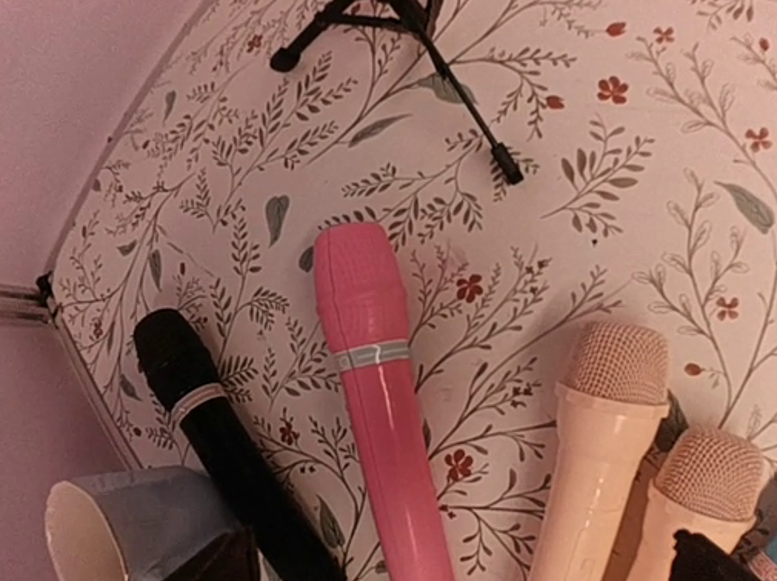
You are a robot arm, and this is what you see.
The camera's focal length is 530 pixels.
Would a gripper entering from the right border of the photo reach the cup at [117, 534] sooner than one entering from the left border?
no
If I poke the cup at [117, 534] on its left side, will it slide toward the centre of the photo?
yes
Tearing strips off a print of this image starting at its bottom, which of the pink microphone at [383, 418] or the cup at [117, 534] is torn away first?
the cup
